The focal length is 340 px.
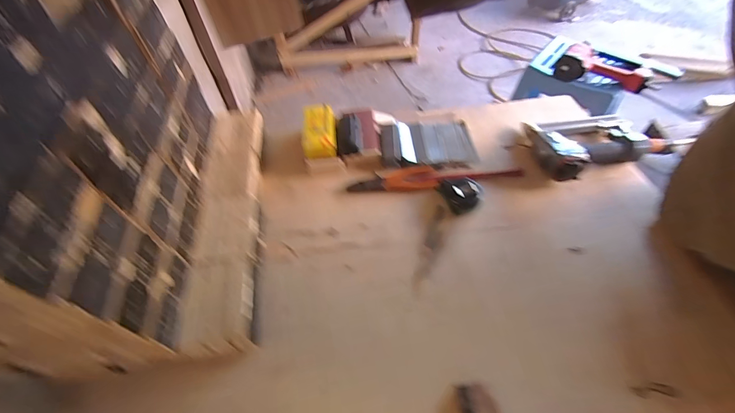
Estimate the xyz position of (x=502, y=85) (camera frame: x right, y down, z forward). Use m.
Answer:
(0.701, -0.628, 1.750)

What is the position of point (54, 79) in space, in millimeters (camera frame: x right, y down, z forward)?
(-288, -117, 312)

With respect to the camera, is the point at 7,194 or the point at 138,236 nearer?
the point at 7,194

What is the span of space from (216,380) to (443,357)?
306 millimetres

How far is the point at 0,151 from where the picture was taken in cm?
25.0

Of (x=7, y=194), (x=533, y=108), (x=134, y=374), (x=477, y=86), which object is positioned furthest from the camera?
(x=477, y=86)

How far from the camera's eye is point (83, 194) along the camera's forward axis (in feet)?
1.064

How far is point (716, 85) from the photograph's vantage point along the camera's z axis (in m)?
1.548

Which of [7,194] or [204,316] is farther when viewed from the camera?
[204,316]

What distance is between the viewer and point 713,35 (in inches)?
70.83

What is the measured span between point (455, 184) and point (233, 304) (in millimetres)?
417

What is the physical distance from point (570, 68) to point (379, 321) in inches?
38.48

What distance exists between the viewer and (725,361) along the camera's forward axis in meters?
0.447

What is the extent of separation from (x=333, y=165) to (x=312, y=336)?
0.321m

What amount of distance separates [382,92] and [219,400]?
1.569 m

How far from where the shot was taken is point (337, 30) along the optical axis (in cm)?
188.7

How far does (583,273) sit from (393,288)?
0.300 metres

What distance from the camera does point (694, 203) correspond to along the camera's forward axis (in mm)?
457

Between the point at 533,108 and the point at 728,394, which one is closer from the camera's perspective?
the point at 728,394

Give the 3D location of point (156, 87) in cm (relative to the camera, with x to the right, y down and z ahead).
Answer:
(-31.2, -17.6, 49.8)

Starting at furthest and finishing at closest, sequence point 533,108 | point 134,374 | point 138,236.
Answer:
point 533,108, point 134,374, point 138,236

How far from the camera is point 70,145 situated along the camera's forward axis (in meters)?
0.319

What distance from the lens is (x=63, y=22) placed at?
1.113 feet
